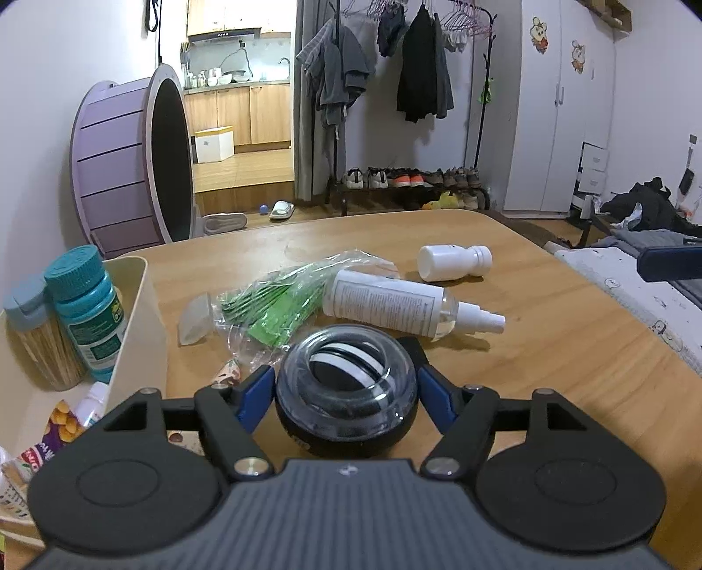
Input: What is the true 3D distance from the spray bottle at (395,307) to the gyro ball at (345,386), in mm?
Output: around 107 mm
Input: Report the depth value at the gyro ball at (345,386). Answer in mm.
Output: around 131 mm
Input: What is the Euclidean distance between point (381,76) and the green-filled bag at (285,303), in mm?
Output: around 2016 mm
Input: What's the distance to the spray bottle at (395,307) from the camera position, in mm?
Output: around 229 mm
